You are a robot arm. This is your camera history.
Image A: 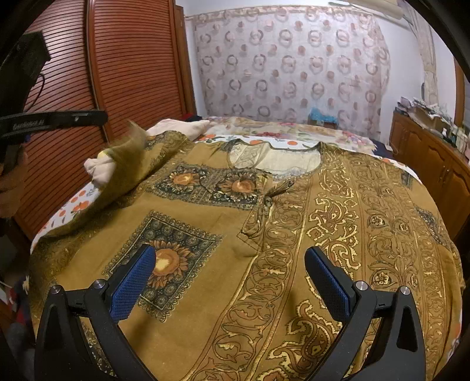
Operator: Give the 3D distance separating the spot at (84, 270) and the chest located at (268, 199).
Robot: 0.240 m.
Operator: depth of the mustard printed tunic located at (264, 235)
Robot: 0.169 m.
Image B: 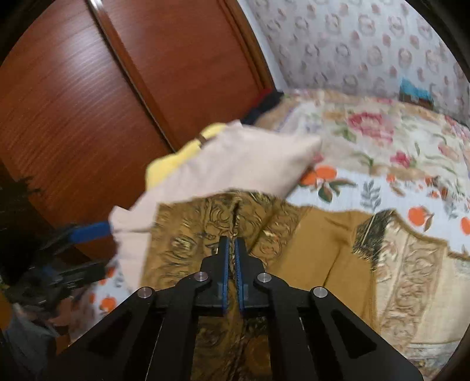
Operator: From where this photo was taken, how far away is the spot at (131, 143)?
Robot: 0.650 m.
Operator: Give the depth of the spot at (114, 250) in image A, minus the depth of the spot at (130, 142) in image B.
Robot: -0.477 m.
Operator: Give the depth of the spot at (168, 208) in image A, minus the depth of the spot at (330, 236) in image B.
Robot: 0.084 m.
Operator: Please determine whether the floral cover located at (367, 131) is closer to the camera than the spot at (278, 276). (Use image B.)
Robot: No.
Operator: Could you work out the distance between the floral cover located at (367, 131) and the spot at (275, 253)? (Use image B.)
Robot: 0.800 m.
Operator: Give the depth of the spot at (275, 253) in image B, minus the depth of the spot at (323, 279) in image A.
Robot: 0.066 m.
